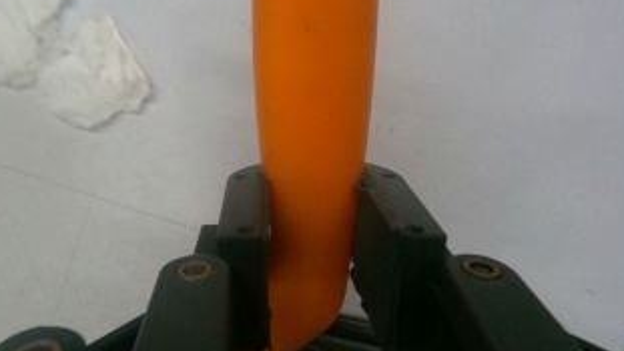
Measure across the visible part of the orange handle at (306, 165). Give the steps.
Actual size ≈ 2.1 cm
Opposite edges: (263, 163), (361, 168)
Size in the image = sqrt((361 - 263)^2 + (168 - 163)^2) = 98 px
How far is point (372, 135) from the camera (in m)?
0.161
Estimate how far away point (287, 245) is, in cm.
9.8
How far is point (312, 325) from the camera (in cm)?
11.6
